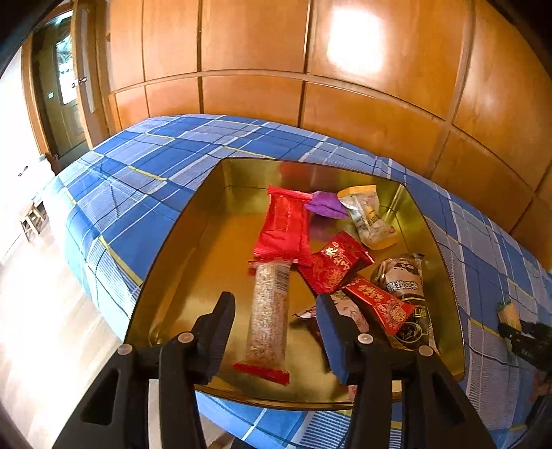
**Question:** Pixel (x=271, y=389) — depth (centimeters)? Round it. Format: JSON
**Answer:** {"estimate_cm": 14}

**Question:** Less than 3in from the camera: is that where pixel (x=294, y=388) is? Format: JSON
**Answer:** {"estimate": false}

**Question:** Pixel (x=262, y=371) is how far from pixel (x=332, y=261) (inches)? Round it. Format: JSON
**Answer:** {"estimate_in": 5}

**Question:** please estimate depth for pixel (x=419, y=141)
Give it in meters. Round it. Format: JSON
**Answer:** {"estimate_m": 0.39}

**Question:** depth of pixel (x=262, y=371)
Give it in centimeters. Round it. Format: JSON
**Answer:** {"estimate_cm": 14}

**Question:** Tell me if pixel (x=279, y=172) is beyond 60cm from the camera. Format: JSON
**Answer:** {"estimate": false}

